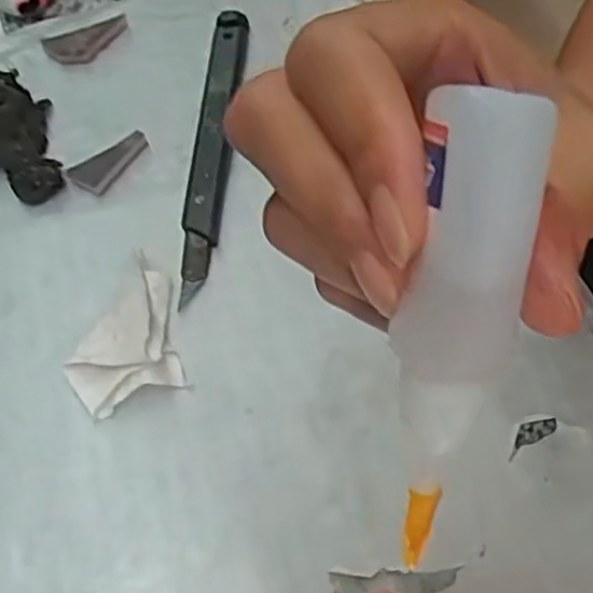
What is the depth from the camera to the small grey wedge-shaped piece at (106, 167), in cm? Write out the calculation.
Edges: (71, 183), (147, 140)
Physical size across the view ≈ 3.7 cm
Size in the image = √((147 − 71)² + (183 − 140)²) = 87 px
Focal length ≈ 780 px
Depth = focal length × physical size / size in the image = 780 × 3.7 / 87 = 33.2 cm
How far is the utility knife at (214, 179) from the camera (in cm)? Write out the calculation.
Edges: (234, 9), (184, 309)
Physical size across the view ≈ 12.7 cm
Size in the image = √((234 − 184)² + (309 − 9)²) = 304 px
Depth = focal length × physical size / size in the image = 780 × 12.7 / 304 = 32.6 cm
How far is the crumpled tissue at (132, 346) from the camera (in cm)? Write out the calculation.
Edges: (140, 251), (95, 419)
Physical size across the view ≈ 6.4 cm
Size in the image = √((140 − 95)² + (419 − 251)²) = 174 px
Depth = focal length × physical size / size in the image = 780 × 6.4 / 174 = 28.7 cm
